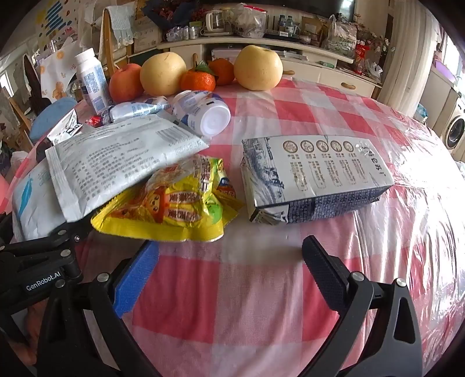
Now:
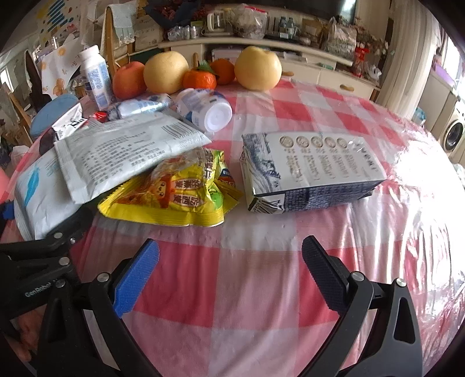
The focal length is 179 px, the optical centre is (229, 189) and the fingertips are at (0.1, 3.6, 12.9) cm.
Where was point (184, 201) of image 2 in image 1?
[179, 215]
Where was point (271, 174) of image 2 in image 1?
[274, 183]
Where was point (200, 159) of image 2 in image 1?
[197, 169]
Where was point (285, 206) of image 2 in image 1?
[289, 217]
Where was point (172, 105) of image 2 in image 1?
[168, 108]
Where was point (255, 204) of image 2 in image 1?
[256, 215]
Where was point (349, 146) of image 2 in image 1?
[355, 150]
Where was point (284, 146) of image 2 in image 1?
[288, 151]
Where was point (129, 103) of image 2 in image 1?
[122, 106]
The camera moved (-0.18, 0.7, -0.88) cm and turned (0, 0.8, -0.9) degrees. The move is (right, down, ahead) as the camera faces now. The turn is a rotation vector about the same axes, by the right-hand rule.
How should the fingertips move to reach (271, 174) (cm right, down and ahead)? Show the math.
In image 1: (274, 183)
Lens distortion: small
Corrected for the turn = (274, 183) rotated by (0, -0.8, 0.9) degrees = (271, 184)
Disparity in y = 184 - 174 = 10 px
Pixels from centre = 184 - 189 = -5 px
Depth = (focal length * move down - pixels from centre * move ahead) / disparity = (179 * 0.7 - (-5) * (-0.88)) / 10 = (125.3 - 4.4) / 10 = 120.9 / 10 = 12.1 cm
Right of the camera = (x - centre x) * depth / focal length = (271 - 229) * 12.1 / 179 = 2.8 cm
Down from the camera = (y - centre y) * depth / focal length = (174 - 189) * 12.1 / 179 = -1.0 cm
From the fingertips = (right, down, depth) - fingertips = (2.8, -1.0, 12.1) - (0.1, 3.6, 12.9) = (2.7, -4.6, -0.8) cm
Between the fingers? no
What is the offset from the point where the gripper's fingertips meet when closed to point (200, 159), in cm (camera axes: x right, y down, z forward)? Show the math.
In image 1: (197, 169)
Lens distortion: small
Corrected for the turn = (197, 169) rotated by (0, -0.8, 0.9) degrees = (195, 168)
Disparity in y = 168 - 159 = 9 px, too small to triangulate
Estimated depth ≈ 11.1 cm
Right of the camera = (x - centre x) * depth / focal length = (200 - 229) * 11.1 / 179 = -1.8 cm
Down from the camera = (y - centre y) * depth / focal length = (159 - 189) * 11.1 / 179 = -1.9 cm
From the fingertips = (right, down, depth) - fingertips = (-1.8, -1.9, 11.1) - (0.1, 3.6, 12.9) = (-1.9, -5.5, -1.8) cm
Between the fingers? no
